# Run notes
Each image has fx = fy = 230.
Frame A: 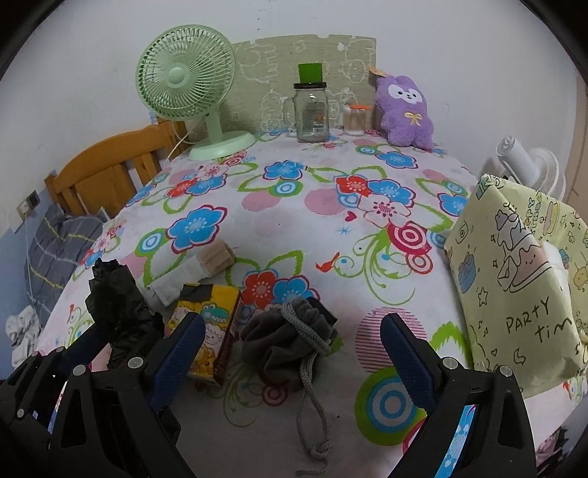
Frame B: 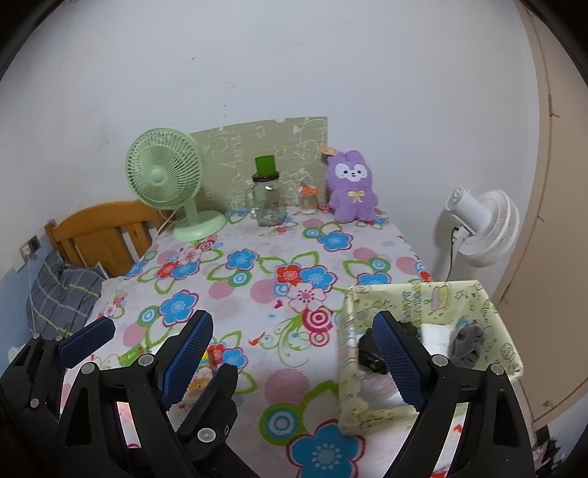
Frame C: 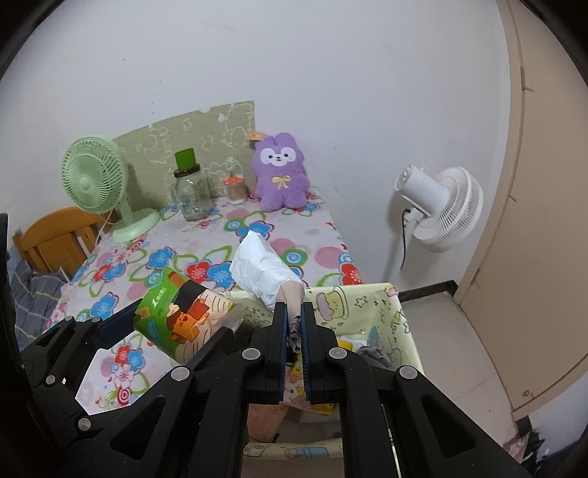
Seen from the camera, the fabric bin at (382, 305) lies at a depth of 221 mm.
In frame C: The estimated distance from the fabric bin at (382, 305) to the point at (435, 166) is 728 mm.
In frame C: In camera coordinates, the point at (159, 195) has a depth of 638 mm.
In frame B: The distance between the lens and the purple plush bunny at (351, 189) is 571 mm.
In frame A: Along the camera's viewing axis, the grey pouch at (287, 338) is 127 mm out.
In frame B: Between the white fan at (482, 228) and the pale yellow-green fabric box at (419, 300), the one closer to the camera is the pale yellow-green fabric box.
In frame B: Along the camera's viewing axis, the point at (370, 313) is 265 mm out.
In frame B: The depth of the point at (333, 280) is 412 mm.
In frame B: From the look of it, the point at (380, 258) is 454 mm from the camera.
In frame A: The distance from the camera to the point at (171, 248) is 245 mm.
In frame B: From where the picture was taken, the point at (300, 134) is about 607 mm away.
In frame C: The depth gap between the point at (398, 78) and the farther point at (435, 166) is 188 mm.
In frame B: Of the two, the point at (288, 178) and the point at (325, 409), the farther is the point at (288, 178).
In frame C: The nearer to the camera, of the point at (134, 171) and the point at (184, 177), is the point at (184, 177).
